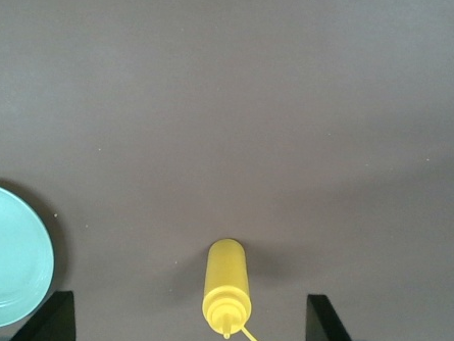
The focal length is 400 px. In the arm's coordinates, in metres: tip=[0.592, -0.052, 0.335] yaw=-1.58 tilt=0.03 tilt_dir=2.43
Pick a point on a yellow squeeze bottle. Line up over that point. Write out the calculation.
Yellow squeeze bottle: pixel (228, 302)
Going straight down, the gripper lands at: (213, 168)
Error right in the image ~ 0.015 m
Error up in the image ~ -0.103 m
Image right, in the arm's axes = (cos(yaw), sin(yaw)) = (cos(-1.58), sin(-1.58)) = (-0.009, -1.000)
Image up, in the arm's axes = (-sin(yaw), cos(yaw)) = (1.000, -0.009)
Move = error right * image right + error up * image up = 0.015 * (-0.009, -1.000) + (-0.103) * (1.000, -0.009) = (-0.103, -0.014) m
New position = tip + move = (0.592, -0.052) + (-0.103, -0.014) = (0.489, -0.066) m
Distance to move = sqrt((-0.103)**2 + (-0.014)**2) = 0.104 m
Lined up already (within 0.02 m)? 0.104 >= 0.02, so no
